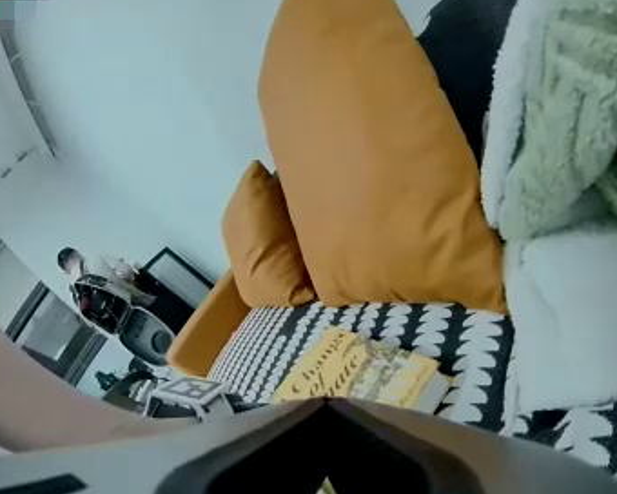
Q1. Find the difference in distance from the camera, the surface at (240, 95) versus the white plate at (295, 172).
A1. not in view

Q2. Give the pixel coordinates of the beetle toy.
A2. no beetle toy visible

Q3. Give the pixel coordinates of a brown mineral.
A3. brown mineral not visible

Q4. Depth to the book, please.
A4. roughly 28.5 centimetres

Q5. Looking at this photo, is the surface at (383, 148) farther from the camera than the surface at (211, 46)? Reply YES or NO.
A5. NO

